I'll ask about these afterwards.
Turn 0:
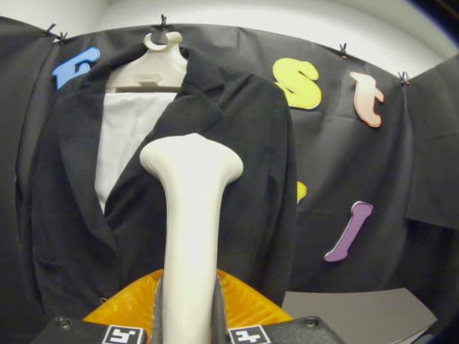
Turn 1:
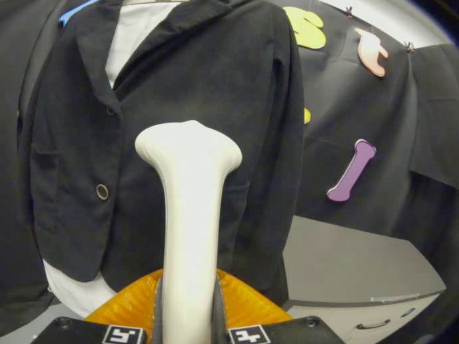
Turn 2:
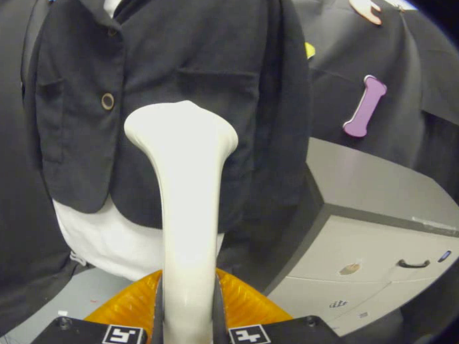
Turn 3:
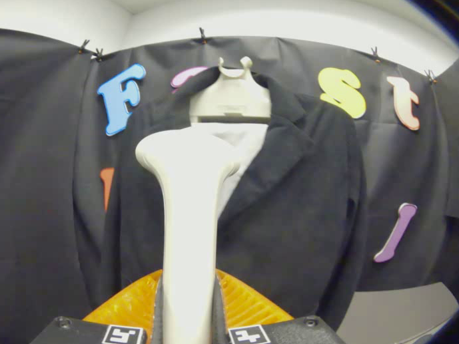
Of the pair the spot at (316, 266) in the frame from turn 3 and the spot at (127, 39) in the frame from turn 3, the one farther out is the spot at (127, 39) in the frame from turn 3.
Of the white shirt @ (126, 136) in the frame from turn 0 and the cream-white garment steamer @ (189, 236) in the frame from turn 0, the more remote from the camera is the white shirt.
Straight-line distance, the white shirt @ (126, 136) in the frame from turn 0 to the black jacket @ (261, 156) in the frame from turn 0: 17.8 cm.
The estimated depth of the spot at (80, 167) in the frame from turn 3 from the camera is 74.9 cm.
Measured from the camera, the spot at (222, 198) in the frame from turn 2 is 26.5 cm away.
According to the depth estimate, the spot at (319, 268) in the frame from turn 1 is 28.6 cm from the camera.
